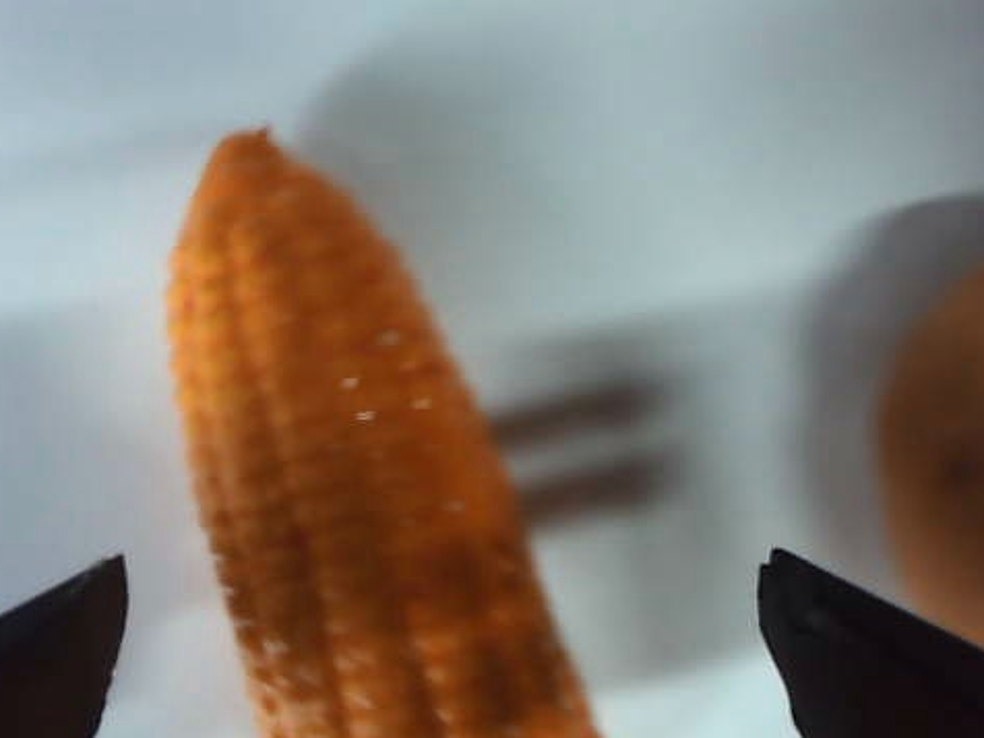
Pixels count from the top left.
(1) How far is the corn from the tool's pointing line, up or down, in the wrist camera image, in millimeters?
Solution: up by 16 millimetres
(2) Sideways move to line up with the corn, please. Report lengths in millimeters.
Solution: left by 6 millimetres
